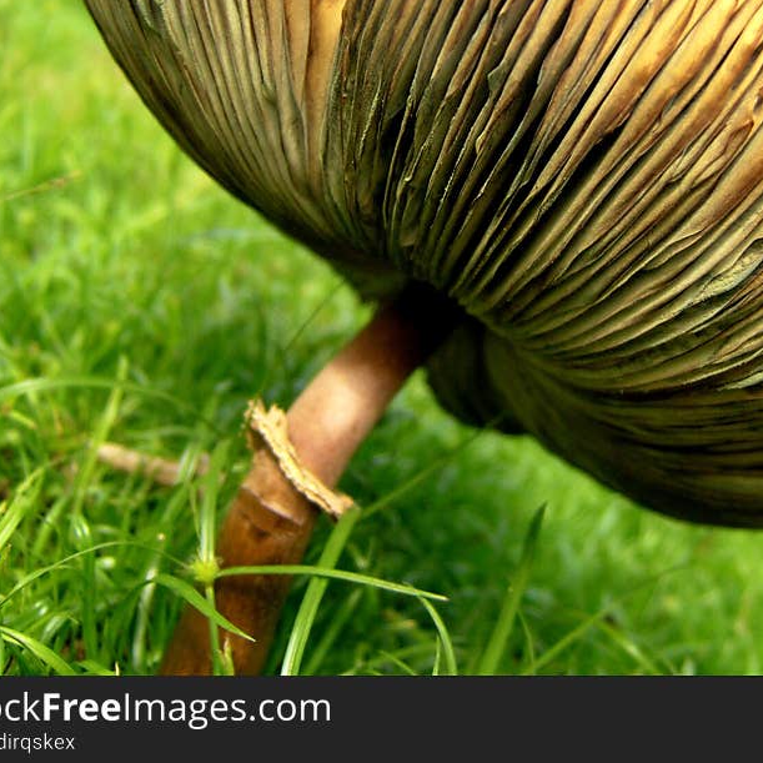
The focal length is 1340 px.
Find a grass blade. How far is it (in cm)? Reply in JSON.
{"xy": [511, 601], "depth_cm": 19.8}
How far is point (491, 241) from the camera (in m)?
0.164
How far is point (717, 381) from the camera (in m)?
0.166
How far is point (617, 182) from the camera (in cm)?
15.1
